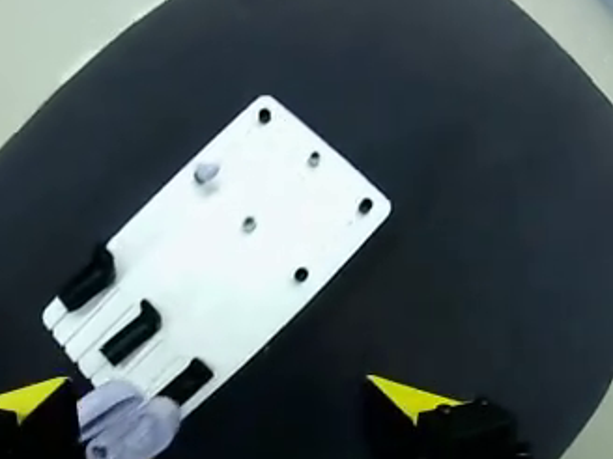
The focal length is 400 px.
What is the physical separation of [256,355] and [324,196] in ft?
0.476

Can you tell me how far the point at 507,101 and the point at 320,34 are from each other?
0.717 ft

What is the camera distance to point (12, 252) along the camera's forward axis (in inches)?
12.31

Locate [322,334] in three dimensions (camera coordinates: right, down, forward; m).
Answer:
(0.015, 0.087, 0.321)

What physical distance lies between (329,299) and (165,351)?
0.144m

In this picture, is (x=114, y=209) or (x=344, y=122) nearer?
(x=114, y=209)

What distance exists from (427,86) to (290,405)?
0.333 metres

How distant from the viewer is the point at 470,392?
320mm

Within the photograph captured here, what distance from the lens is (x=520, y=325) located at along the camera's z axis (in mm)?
338

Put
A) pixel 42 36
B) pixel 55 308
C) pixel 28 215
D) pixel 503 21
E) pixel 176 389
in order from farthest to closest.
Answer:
pixel 503 21 → pixel 42 36 → pixel 28 215 → pixel 55 308 → pixel 176 389

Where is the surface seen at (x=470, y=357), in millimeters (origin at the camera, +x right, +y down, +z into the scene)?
(154, 113, 328)

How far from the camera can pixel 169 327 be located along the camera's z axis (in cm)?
30.7

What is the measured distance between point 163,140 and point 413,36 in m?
0.294

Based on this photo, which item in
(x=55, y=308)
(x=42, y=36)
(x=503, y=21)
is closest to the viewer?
(x=55, y=308)

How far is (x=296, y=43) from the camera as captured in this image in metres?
0.380

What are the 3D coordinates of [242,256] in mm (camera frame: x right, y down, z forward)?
(-53, 22, 324)

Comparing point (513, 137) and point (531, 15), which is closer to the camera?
point (513, 137)

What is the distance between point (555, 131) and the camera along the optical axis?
388mm

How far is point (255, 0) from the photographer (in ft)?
1.282

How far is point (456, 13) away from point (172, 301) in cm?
45.6

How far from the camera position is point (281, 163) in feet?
1.126

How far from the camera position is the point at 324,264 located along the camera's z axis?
1.077 feet

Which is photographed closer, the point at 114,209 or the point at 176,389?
the point at 176,389
